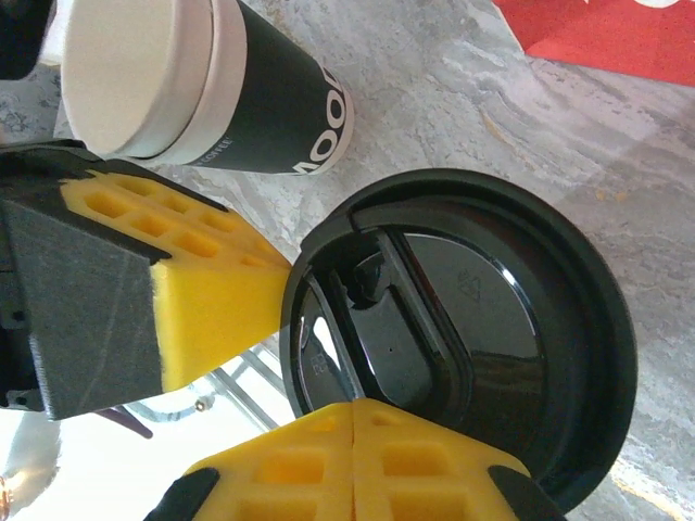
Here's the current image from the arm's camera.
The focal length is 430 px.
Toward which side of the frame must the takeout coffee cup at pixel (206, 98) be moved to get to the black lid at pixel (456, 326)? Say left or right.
right
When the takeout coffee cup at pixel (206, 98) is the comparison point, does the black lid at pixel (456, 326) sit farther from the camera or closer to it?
closer
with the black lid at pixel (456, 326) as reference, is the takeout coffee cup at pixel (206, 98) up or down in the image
up
